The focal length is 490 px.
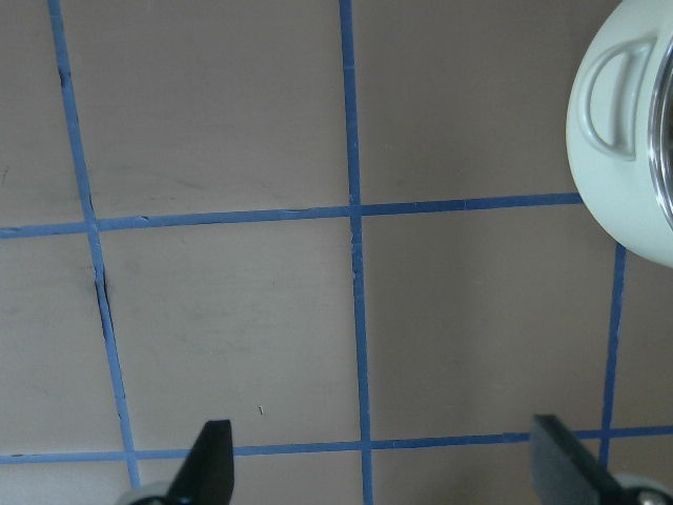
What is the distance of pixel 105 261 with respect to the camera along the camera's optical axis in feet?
1.466

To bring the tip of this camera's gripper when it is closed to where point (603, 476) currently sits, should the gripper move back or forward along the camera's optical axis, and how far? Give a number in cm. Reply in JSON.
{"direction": "back", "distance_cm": 4.9}

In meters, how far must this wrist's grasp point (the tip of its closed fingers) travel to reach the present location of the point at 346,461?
0.365

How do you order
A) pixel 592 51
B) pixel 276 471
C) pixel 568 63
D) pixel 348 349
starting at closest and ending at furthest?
pixel 592 51 < pixel 568 63 < pixel 348 349 < pixel 276 471

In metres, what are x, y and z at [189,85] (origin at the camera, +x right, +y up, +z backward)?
(-0.128, 0.140, -0.411)

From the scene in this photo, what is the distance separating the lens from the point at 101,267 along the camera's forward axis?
17.65 inches

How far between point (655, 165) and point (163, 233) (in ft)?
1.259

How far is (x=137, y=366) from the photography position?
0.471 metres

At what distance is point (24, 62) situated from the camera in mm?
408

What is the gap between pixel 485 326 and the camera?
45.8 centimetres

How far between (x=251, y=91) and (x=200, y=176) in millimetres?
86

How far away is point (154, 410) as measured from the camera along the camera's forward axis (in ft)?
1.579

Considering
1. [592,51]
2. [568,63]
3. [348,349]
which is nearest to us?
[592,51]

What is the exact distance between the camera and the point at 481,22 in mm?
399

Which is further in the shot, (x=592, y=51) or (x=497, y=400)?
(x=497, y=400)

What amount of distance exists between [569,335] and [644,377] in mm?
89

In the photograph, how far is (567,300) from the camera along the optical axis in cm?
45.1

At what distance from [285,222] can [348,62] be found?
5.77 inches

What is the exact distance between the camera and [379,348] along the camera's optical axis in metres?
0.464

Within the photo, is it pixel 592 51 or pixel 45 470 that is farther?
pixel 45 470

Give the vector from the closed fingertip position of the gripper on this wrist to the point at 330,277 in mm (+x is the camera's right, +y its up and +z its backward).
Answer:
(-21, 35, -288)

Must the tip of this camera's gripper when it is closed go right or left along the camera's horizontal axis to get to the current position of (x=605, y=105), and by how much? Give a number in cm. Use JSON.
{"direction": "right", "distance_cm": 16.8}

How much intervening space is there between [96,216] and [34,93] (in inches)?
4.50

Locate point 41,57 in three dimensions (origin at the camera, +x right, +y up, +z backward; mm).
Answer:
(-252, 164, -407)

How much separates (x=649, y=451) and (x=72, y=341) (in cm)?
58.0

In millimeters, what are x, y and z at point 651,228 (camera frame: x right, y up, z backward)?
(214, 16, -334)

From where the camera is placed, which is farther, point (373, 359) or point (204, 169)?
point (373, 359)
